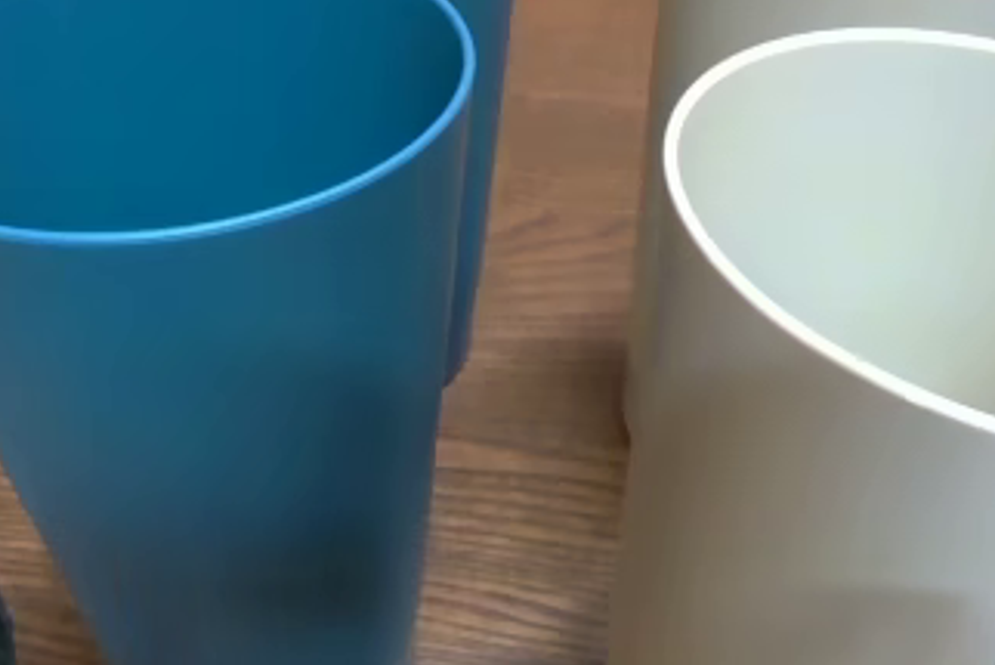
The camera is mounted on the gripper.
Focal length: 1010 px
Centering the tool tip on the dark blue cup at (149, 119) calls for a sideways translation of 6.8 centimeters to the left.
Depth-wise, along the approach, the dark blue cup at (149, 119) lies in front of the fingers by 11.1 centimeters.
